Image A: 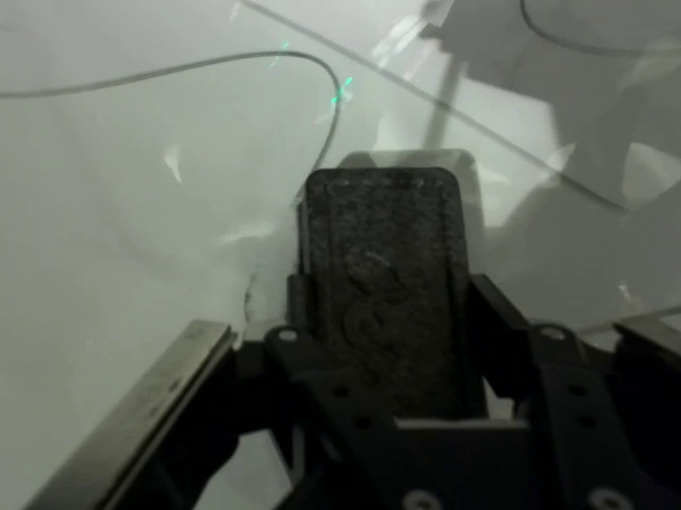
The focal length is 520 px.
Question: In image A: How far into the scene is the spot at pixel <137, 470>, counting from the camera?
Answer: The spot at pixel <137, 470> sits 80 millimeters from the camera.

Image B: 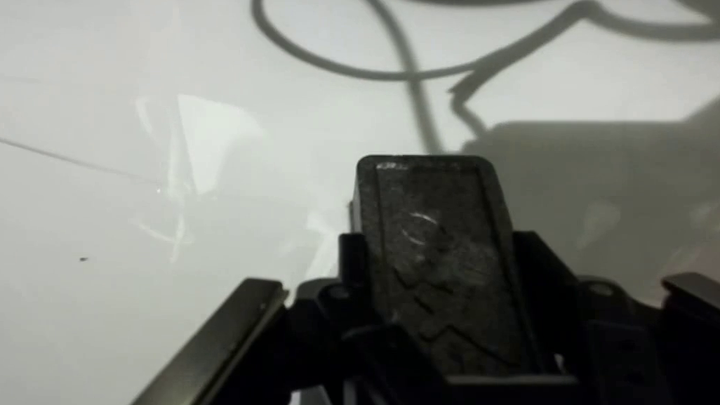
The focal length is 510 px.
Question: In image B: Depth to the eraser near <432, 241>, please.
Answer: The eraser near <432, 241> appears at a camera distance of 158 millimeters.

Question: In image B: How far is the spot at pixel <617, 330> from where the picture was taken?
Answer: The spot at pixel <617, 330> is at a depth of 102 millimeters.

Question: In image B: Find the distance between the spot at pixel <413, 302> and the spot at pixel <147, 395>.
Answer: The Euclidean distance from the spot at pixel <413, 302> to the spot at pixel <147, 395> measures 77 millimeters.

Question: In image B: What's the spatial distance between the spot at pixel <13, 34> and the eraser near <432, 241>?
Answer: The distance from the spot at pixel <13, 34> to the eraser near <432, 241> is 352 millimeters.

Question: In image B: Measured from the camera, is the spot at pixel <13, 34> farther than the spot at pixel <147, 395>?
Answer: Yes.

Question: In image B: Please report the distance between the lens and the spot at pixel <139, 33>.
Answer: The spot at pixel <139, 33> sits 366 millimeters from the camera.

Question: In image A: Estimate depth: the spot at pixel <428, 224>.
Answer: The distance between the camera and the spot at pixel <428, 224> comes out to 176 millimeters.

